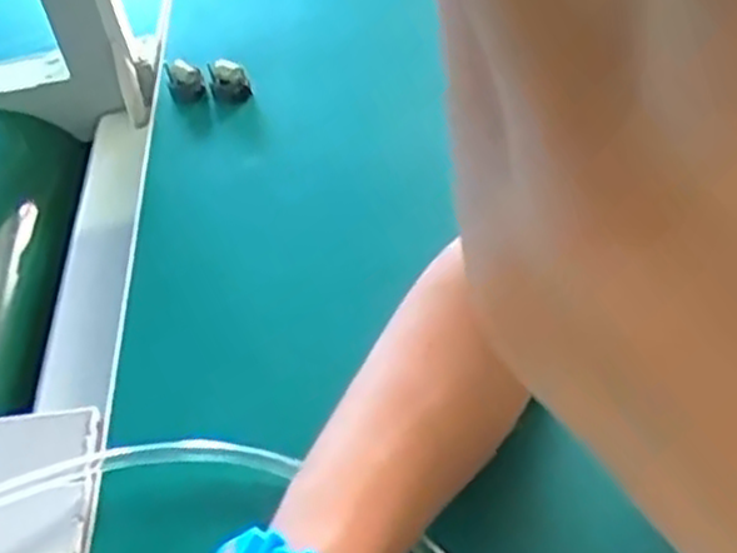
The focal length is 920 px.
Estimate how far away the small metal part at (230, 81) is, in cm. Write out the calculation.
Opposite edges: (229, 60), (229, 104)
Real span ~ 3.0 cm
Span in pixels = 104 - 60 = 44 px
Distance = focal length * real span / span in pixels = 920 * 3.0 / 44 = 62.7 cm
